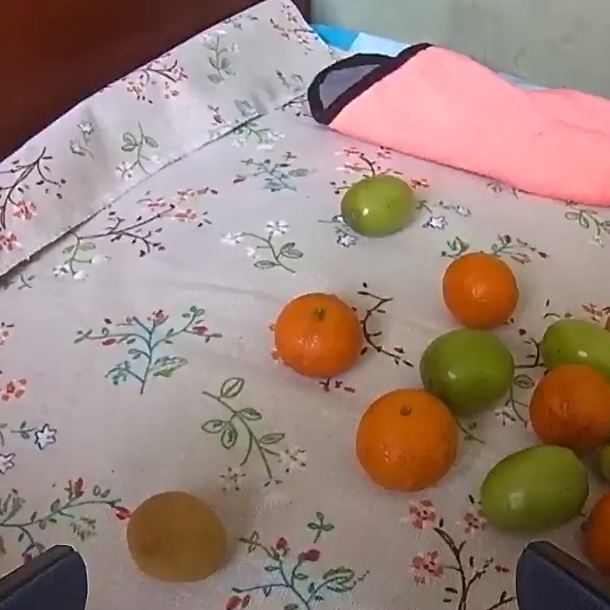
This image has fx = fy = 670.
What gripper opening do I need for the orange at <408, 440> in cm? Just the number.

3.3

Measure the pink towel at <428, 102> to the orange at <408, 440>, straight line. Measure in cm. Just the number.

23.3

